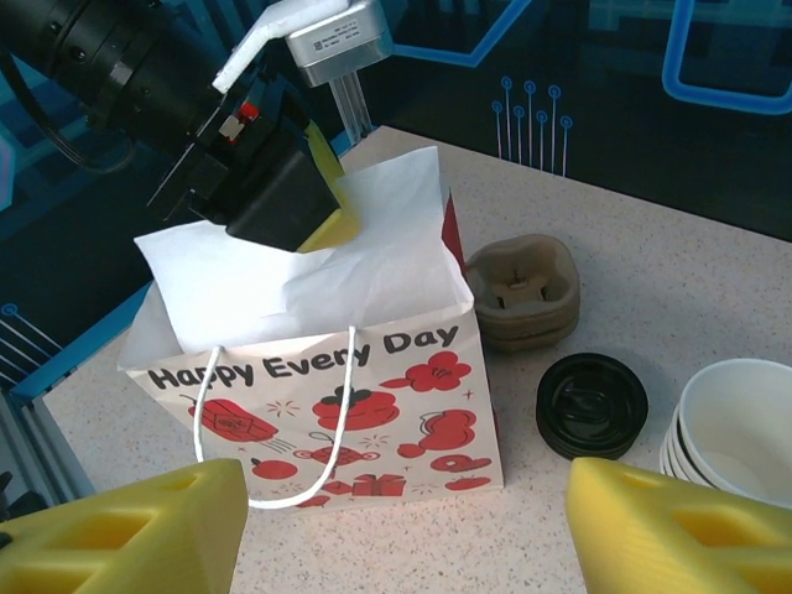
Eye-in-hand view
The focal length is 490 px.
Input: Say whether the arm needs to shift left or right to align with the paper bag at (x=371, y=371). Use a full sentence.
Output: Relative to the gripper, the paper bag at (x=371, y=371) is on the left.
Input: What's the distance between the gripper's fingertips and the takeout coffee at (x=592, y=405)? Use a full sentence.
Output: Distance from the claw tips to the takeout coffee at (x=592, y=405) is estimated at 38.4 cm.
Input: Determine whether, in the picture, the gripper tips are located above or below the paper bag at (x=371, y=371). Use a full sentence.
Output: The gripper tips appear below the paper bag at (x=371, y=371) in the picture.
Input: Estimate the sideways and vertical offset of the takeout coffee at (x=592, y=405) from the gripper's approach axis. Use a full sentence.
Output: The sideways and vertical offset from the gripper's axis to the takeout coffee at (x=592, y=405) is 17.1 cm right and 20.2 cm down.
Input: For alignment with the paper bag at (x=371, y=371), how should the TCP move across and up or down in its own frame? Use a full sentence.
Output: The in-plane displacement from the gripper axis to the paper bag at (x=371, y=371) amounts to 1.8 cm left and 9.3 cm down.
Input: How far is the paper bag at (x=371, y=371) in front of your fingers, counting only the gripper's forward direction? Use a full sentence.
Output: Counting only the direction the gripper points, the paper bag at (x=371, y=371) is ahead of the jaw tips by 17.3 cm.
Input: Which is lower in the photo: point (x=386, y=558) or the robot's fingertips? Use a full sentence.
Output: Point (x=386, y=558) is lower in the photo.
